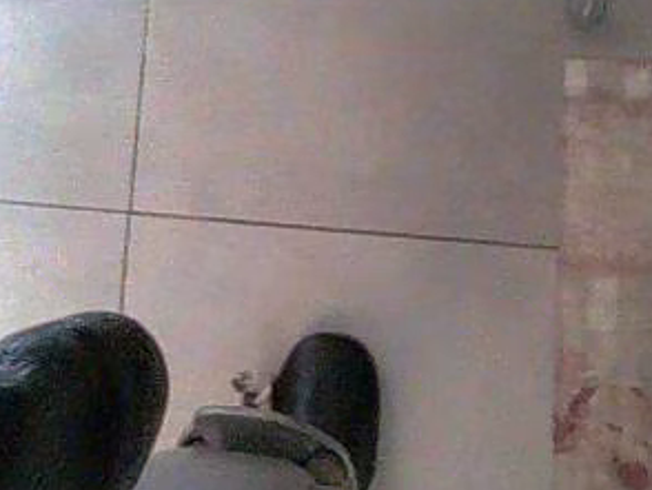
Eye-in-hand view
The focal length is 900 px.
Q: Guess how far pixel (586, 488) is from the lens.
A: roughly 61.6 cm
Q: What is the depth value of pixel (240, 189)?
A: roughly 61.5 cm
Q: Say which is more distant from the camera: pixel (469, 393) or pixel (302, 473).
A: pixel (469, 393)
